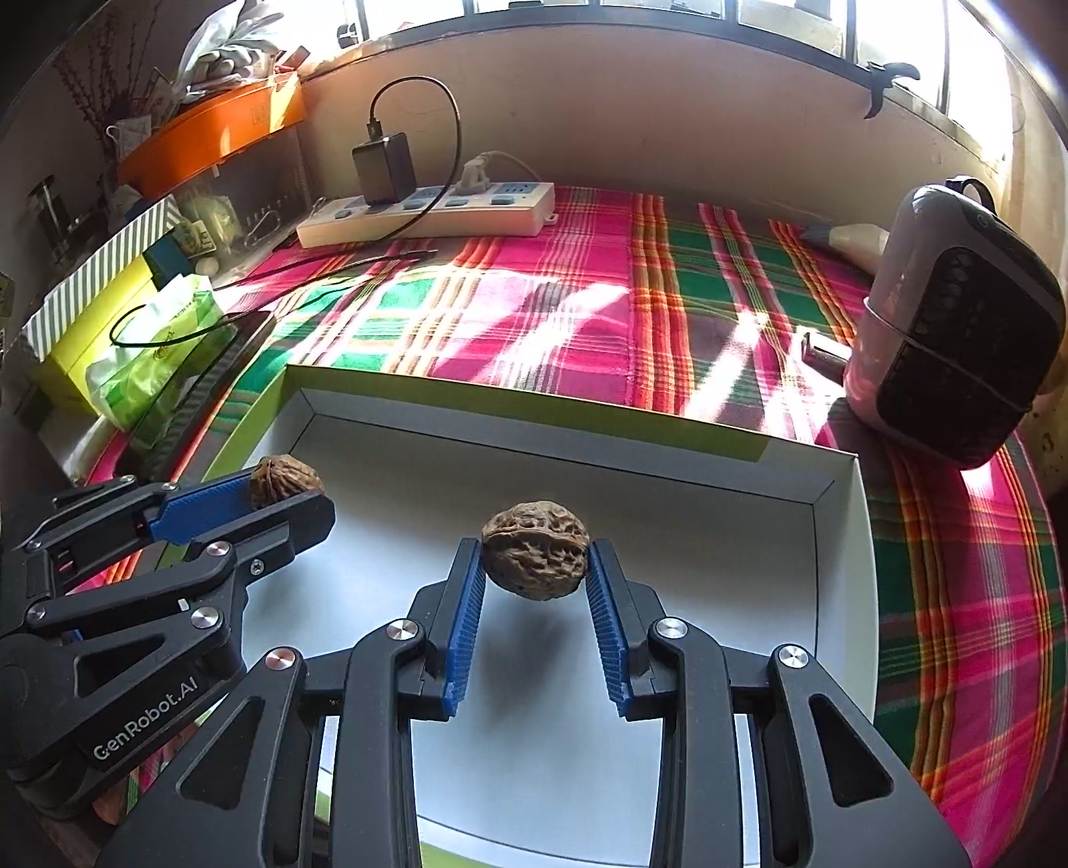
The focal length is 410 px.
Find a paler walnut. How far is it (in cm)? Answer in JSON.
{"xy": [536, 548], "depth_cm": 10.6}
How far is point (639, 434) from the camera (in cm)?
13.8
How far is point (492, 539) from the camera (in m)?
0.110
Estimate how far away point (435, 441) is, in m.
0.172
